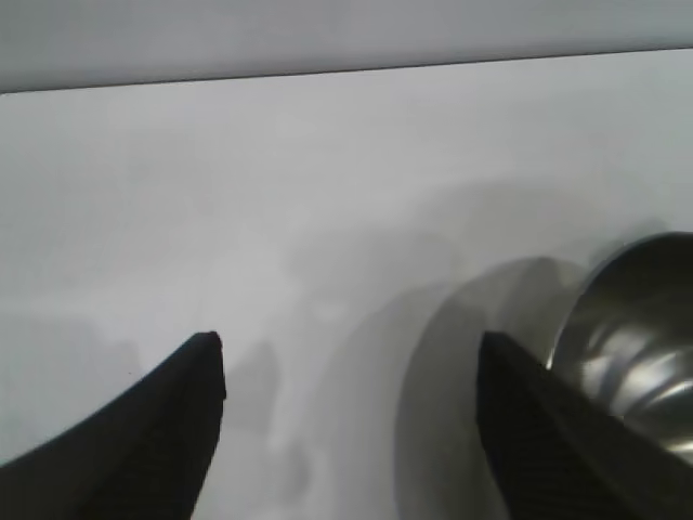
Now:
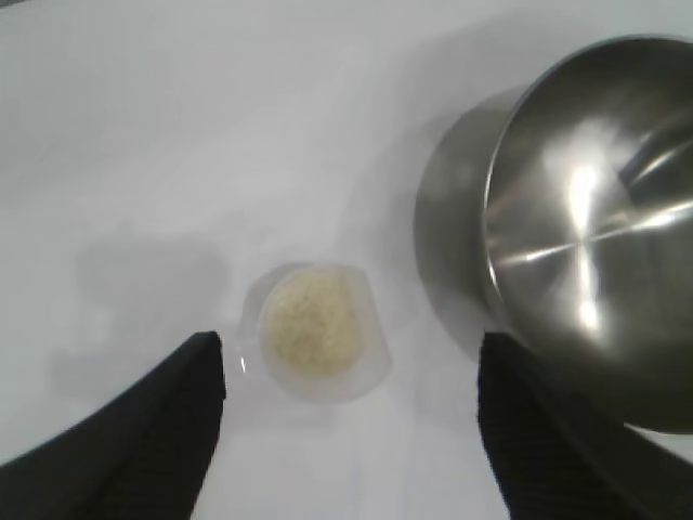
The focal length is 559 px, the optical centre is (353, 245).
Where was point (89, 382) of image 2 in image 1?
out of view
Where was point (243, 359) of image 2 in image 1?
out of view
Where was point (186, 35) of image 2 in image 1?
[71, 212]
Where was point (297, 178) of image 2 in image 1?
hidden
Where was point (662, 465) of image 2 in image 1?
on the gripper
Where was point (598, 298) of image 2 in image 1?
out of view
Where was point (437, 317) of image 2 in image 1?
out of view
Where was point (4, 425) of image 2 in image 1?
out of view
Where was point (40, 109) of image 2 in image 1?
out of view
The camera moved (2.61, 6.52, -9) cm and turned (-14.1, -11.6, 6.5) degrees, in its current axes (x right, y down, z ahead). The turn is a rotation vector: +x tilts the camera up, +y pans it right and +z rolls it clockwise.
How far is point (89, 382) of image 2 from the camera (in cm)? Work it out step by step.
Match in image 1: out of view, so can't triangulate
Estimated depth ≈ 32.5 cm
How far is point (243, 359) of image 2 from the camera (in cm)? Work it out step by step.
Match in image 1: out of view, so can't triangulate
Estimated depth ≈ 34.3 cm
